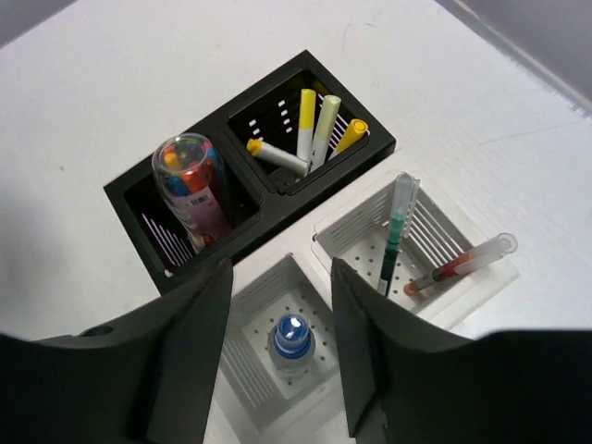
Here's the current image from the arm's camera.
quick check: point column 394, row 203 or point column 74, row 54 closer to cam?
point column 394, row 203
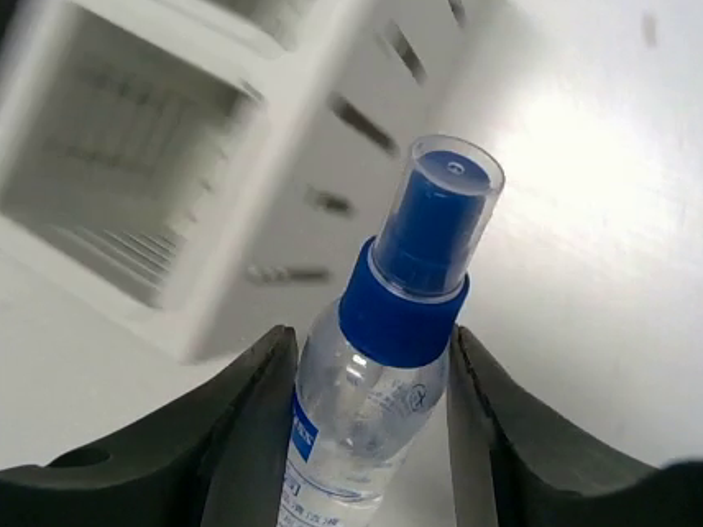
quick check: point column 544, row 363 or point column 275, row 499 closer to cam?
point column 275, row 499
